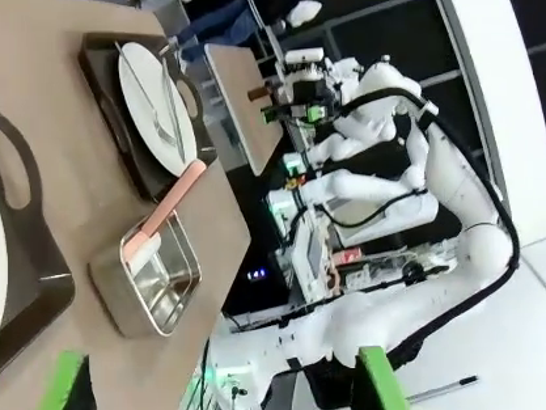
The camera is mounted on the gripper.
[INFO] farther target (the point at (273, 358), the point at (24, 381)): The point at (273, 358).
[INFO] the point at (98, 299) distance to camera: 50.2 cm.
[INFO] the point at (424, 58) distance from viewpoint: 424.5 cm.
